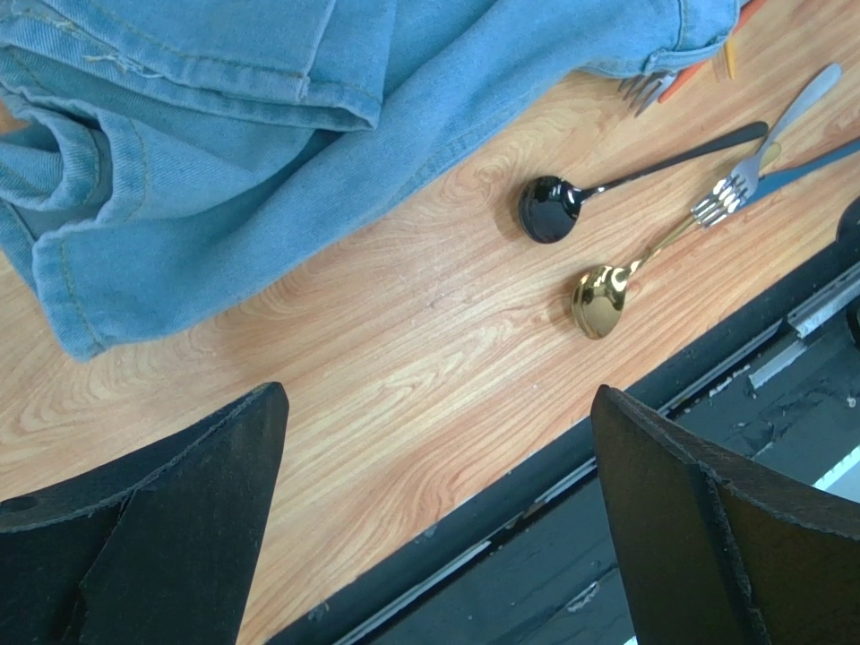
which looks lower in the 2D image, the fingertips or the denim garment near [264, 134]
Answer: In the 2D image, the fingertips appear lower than the denim garment near [264, 134].
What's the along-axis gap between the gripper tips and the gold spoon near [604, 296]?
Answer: 15.9 cm along the approach axis.
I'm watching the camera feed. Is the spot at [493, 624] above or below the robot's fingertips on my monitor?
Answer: In the shot, the spot at [493, 624] is below the robot's fingertips.
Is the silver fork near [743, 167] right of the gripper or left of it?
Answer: Right, as far as I can tell.
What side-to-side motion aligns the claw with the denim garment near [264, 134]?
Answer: 8.6 cm to the left.
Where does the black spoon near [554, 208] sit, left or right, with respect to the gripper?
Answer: For the black spoon near [554, 208], it's right.
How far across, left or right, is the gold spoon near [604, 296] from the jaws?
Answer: Roughly 9.7 cm to the right.
